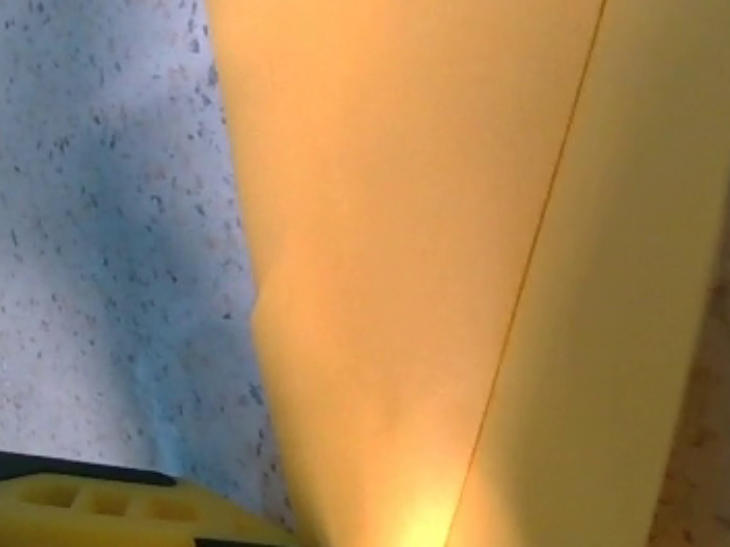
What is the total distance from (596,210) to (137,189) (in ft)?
0.392

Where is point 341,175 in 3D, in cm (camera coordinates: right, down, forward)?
(-0.3, -1.4, 11.9)

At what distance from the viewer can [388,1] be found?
0.104 m

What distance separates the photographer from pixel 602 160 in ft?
0.269

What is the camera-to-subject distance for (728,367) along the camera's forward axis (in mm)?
77

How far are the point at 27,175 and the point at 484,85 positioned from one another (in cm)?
17.4

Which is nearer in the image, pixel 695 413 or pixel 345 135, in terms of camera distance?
pixel 695 413

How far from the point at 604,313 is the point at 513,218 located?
0.053ft

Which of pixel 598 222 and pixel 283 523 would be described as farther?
pixel 283 523

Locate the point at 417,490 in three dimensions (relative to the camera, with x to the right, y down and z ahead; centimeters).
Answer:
(0.8, 3.2, 11.8)

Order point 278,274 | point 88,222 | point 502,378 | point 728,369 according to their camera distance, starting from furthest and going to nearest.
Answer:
1. point 88,222
2. point 278,274
3. point 502,378
4. point 728,369

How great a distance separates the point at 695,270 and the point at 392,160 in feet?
0.150

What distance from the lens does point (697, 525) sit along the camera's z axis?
0.084m

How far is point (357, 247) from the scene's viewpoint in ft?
0.390

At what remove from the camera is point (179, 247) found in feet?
0.554

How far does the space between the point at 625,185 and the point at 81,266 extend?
6.64 inches

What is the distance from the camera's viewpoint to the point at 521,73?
89 mm

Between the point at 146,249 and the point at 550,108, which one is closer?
the point at 550,108

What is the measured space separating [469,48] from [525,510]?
0.184ft

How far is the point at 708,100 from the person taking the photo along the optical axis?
7.2 centimetres

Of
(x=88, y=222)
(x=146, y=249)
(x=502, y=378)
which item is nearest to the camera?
(x=502, y=378)

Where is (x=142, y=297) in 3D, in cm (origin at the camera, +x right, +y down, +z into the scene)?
(-5.0, 0.6, 18.9)

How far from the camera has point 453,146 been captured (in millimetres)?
100
